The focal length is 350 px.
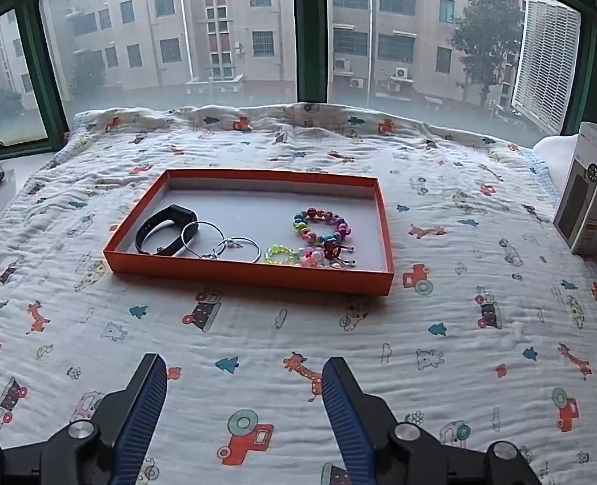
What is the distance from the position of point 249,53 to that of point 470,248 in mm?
520

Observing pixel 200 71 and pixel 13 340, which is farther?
pixel 200 71

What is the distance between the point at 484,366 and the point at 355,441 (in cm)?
25.5

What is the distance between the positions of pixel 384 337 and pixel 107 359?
0.817 ft

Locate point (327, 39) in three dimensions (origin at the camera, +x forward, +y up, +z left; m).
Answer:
(0.575, 0.377, -0.067)

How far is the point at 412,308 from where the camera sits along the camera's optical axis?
0.328 meters

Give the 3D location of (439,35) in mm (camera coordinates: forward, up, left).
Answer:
(554, 398, -285)

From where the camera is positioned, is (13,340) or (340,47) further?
(340,47)

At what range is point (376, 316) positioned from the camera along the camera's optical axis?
321 mm

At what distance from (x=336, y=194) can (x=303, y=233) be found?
4.26 inches

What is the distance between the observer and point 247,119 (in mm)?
649

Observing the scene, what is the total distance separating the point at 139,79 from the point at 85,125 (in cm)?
15.5

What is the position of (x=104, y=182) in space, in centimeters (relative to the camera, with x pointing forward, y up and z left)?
(50.9, 10.5, 31.3)

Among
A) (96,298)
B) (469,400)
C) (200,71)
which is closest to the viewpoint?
(469,400)

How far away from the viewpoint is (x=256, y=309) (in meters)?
0.322

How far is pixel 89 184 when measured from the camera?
1.659ft

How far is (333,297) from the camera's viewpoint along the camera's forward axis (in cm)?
33.7

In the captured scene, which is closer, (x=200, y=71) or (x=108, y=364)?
(x=108, y=364)

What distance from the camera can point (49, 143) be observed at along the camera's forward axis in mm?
688

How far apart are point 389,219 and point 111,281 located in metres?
0.344

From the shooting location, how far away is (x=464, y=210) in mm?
469

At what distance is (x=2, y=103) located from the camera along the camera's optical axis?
2.102 feet

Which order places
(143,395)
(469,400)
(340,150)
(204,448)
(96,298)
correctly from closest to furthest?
(143,395)
(204,448)
(469,400)
(96,298)
(340,150)
